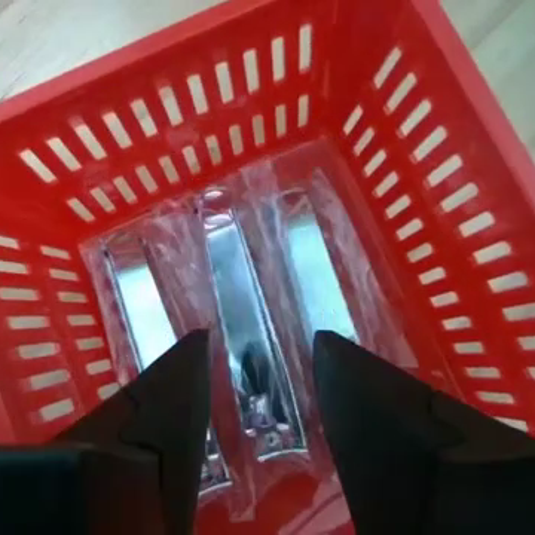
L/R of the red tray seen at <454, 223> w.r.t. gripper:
Right.
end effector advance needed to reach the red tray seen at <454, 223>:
1.2 centimetres.
